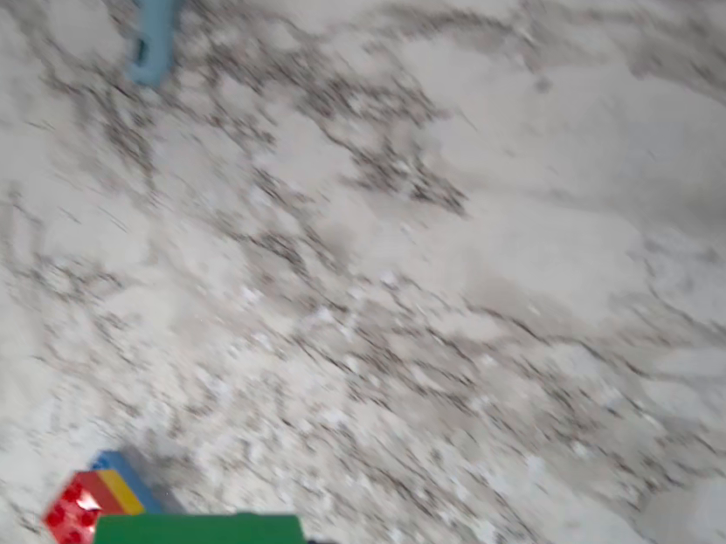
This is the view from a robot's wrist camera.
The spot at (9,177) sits 0.424 metres from the camera.
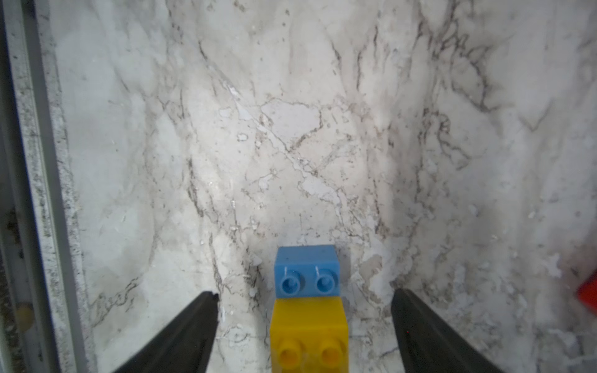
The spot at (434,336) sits 0.065 metres from the camera.
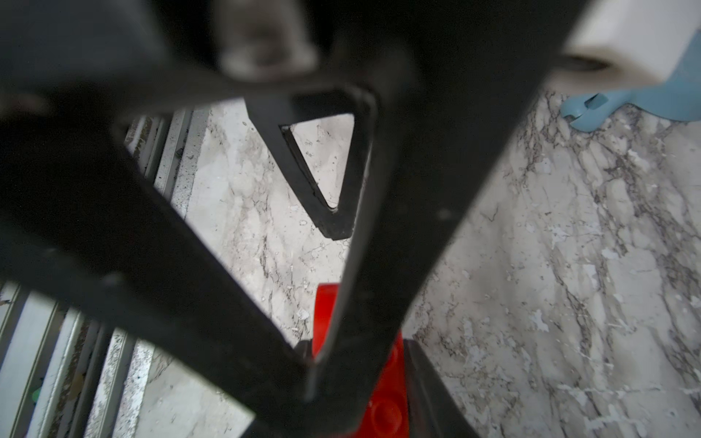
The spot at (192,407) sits 0.158 metres from the camera.
